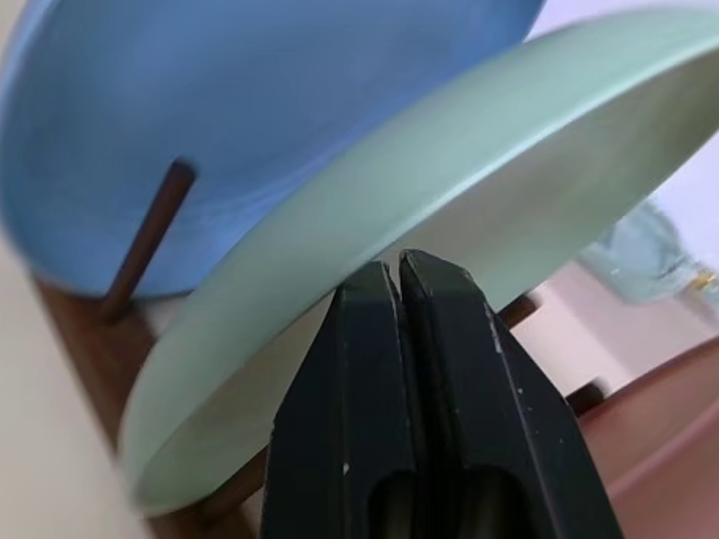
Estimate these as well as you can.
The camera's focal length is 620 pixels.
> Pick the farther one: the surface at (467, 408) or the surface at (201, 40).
The surface at (201, 40)
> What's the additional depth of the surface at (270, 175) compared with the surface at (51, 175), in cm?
About 7.2 cm
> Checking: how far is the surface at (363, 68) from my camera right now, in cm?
About 22.0 cm
